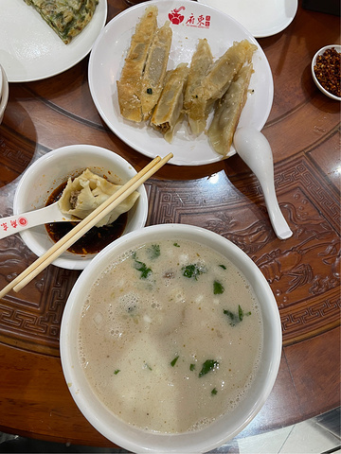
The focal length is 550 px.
1. Tell me how wide the dumpling in sauce seen at [92, 197] is. [centimetres]
I'd estimate 5.0cm.
2. From this photo, how wide is the dark dipping sauce seen at [90, 235]? [centimetres]
Just about 7.7cm.
3. As seen in the photo, which lies farther from the camera: the creamy soup or the white ceramic spoon seen at [263, 172]?
Looks like the white ceramic spoon.
